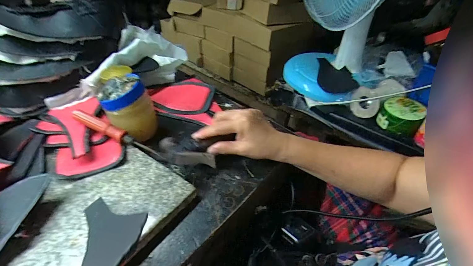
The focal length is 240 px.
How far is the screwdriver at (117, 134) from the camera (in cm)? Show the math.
Edges: (72, 115), (159, 154)
True size across the view ≈ 15.6 cm
Size in the image = √((159 - 72)² + (154 - 115)²) = 95 px
Depth = focal length · true size / size in the image = 240 · 15.6 / 95 = 39.4 cm
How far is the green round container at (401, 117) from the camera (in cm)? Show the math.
Edges: (381, 106), (420, 125)
True size across the view ≈ 11.4 cm
Size in the image = √((420 - 381)² + (125 - 106)²) = 43 px
Depth = focal length · true size / size in the image = 240 · 11.4 / 43 = 63.6 cm
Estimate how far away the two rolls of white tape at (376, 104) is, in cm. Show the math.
Edges: (352, 113), (394, 79)
True size across the view ≈ 15.2 cm
Size in the image = √((394 - 352)² + (113 - 79)²) = 54 px
Depth = focal length · true size / size in the image = 240 · 15.2 / 54 = 67.6 cm
